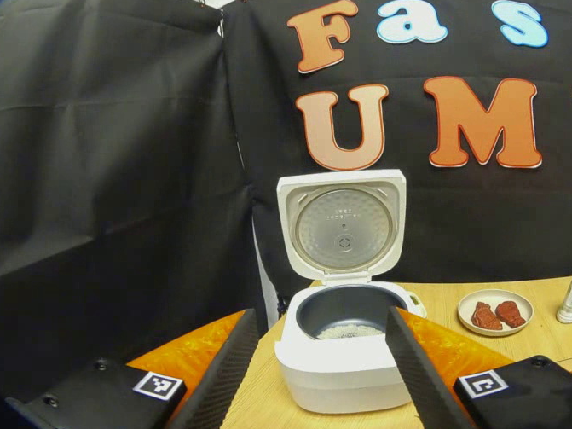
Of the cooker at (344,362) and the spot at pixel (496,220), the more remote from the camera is the spot at pixel (496,220).
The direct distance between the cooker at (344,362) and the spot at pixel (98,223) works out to 667 mm.
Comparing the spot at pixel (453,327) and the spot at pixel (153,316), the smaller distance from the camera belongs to the spot at pixel (453,327).
